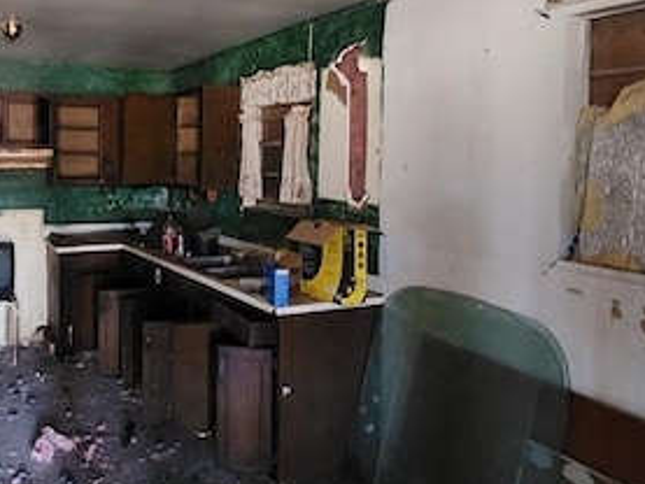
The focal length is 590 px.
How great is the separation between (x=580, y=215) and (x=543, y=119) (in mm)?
372

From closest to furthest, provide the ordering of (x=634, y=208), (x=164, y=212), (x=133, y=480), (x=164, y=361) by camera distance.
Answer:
(x=634, y=208) < (x=133, y=480) < (x=164, y=361) < (x=164, y=212)

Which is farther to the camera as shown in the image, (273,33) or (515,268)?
(273,33)

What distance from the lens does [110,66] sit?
15.7ft

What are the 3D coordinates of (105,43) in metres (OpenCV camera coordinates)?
(-1.54, -1.41, 3.84)

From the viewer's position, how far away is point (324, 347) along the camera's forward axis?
2942 millimetres

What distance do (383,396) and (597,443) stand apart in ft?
3.12

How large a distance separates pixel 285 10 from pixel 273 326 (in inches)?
66.7

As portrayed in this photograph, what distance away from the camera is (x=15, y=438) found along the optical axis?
122 inches

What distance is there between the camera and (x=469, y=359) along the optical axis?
2670mm

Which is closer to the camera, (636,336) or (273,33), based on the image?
(636,336)

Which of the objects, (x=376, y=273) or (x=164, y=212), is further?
(x=164, y=212)

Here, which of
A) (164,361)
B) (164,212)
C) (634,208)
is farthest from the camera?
(164,212)

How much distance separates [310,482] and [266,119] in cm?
214

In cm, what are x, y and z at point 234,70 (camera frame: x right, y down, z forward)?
(-67, -126, 417)

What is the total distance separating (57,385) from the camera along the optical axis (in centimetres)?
388

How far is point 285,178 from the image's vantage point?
3.66 m

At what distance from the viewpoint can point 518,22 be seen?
243cm

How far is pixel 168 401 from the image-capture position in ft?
11.1

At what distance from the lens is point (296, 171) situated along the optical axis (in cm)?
359

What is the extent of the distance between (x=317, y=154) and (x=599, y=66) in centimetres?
156

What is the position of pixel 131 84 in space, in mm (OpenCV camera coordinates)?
(-1750, -1438, 5026)

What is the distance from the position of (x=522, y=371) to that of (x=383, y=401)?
727mm
